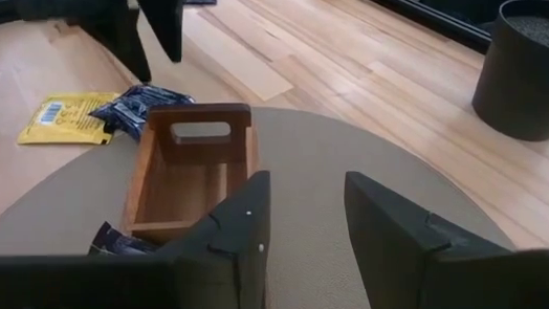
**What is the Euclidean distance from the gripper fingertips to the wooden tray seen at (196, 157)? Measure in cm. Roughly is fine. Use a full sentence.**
Distance from the claw tips to the wooden tray seen at (196, 157) is estimated at 17 cm.

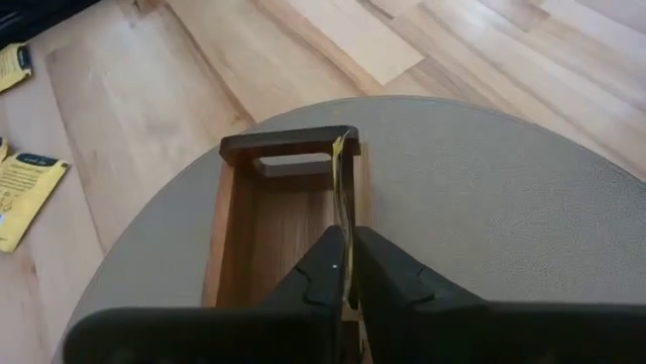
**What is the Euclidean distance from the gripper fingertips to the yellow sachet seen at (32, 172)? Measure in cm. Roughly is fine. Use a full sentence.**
Distance from the claw tips to the yellow sachet seen at (32, 172) is estimated at 28 cm.

